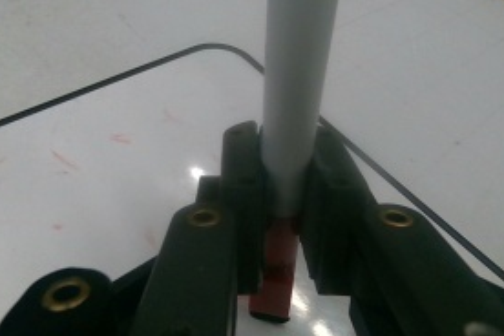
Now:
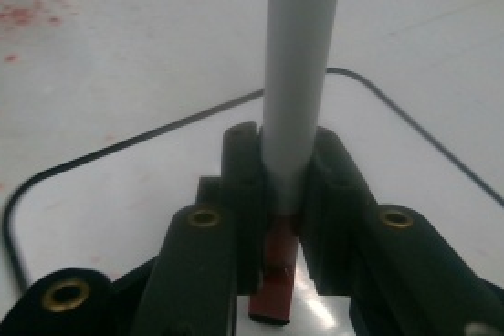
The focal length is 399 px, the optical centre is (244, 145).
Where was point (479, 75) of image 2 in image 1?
[362, 43]
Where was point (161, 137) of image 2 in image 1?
[24, 120]
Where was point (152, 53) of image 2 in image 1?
[28, 41]
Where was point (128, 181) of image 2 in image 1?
out of view
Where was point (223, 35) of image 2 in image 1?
[106, 19]
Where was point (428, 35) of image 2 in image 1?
hidden
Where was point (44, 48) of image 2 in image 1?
out of view
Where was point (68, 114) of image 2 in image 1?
out of view
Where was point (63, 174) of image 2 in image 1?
out of view
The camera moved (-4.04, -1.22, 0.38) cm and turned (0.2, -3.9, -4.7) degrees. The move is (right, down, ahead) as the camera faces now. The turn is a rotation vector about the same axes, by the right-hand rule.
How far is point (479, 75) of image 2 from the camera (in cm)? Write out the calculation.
In image 1: (362, 43)
Lens distortion: small
Corrected for the turn = (362, 43) rotated by (-0.2, 3.9, 4.7) degrees = (400, 53)
Disparity in x = 400 - 479 = -79 px
Pixels from centre = 400 - 244 = 156 px
Depth = (focal length · move right - pixels from centre · move ahead) / disparity = (399 · (-4.04) - 156 · 0.38) / (-79) = (-1611.96 - 59.28) / (-79) = -1671.24 / (-79) = 21.2 cm
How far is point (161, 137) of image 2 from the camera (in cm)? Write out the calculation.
In image 1: (24, 120)
Lens distortion: small
Corrected for the turn = (24, 120) rotated by (-0.2, 3.9, 4.7) degrees = (61, 106)
Disparity in x = 61 - 161 = -100 px
Pixels from centre = 61 - 244 = -183 px
Depth = (focal length · move right - pixels from centre · move ahead) / disparity = (399 · (-4.04) - (-183) · 0.38) / (-100) = (-1611.96 - (-69.54)) / (-100) = -1542.42 / (-100) = 15.4 cm
